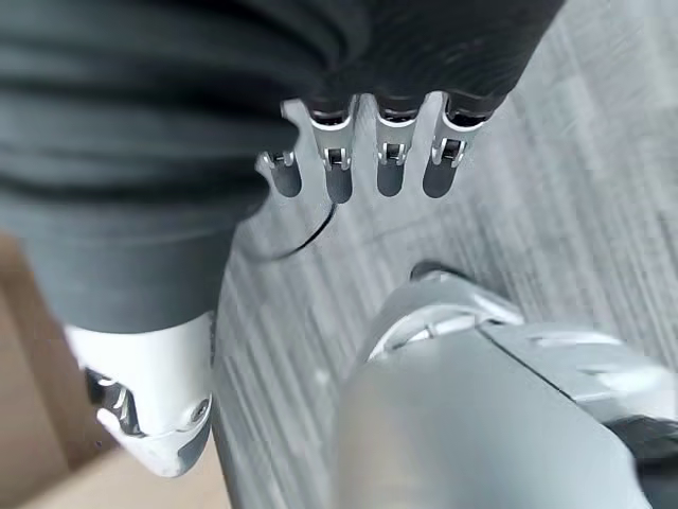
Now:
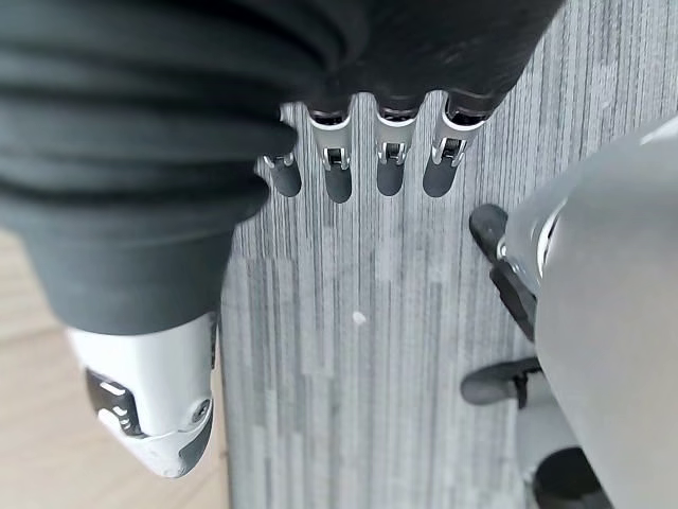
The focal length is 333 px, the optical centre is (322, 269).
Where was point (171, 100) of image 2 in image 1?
on the gripper
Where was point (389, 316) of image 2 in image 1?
[347, 361]
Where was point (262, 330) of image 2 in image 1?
[243, 418]
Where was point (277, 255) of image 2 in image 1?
[230, 342]
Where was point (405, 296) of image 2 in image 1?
[352, 337]
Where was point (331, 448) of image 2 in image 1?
out of view
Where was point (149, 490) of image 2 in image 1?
out of view
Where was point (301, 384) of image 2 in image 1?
[297, 459]
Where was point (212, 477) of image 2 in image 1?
out of view
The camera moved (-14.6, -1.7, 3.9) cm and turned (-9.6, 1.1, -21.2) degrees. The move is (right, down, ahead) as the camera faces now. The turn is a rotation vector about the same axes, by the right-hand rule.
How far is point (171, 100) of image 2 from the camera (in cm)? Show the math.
In image 1: it moves with the camera, so can't triangulate
Estimated depth ≈ 4.5 cm
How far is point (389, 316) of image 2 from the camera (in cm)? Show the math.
In image 1: (347, 361)
Lens distortion: small
With the camera's turn undone = (347, 361) rotated by (9.6, -1.1, 21.2) degrees = (316, 306)
Disparity in x = 316 - 389 = -73 px
Pixels from centre = 316 - 322 = -6 px
Depth = (focal length · move right - pixels from centre · move ahead) / disparity = (333 · (-14.6) - (-6) · 3.9) / (-73) = (-4861.8 - (-23.4)) / (-73) = -4838.4 / (-73) = 66.3 cm
